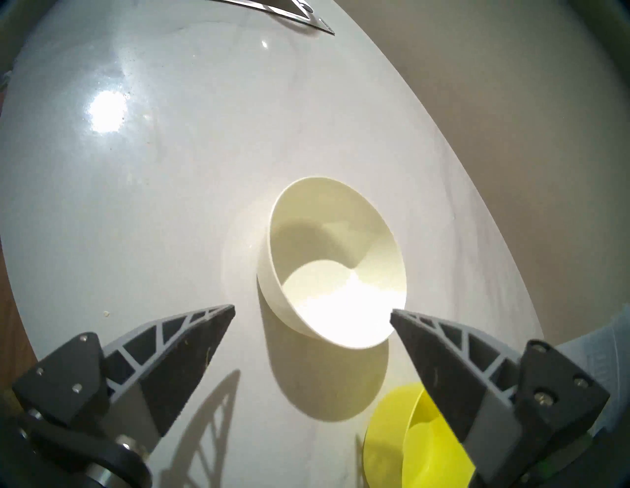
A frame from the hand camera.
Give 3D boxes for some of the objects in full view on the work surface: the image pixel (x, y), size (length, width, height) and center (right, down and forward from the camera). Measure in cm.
1. white bowl: [331, 268], [11.4, 11.3, 4.6], [1.1, 1.5, 17.8] cm

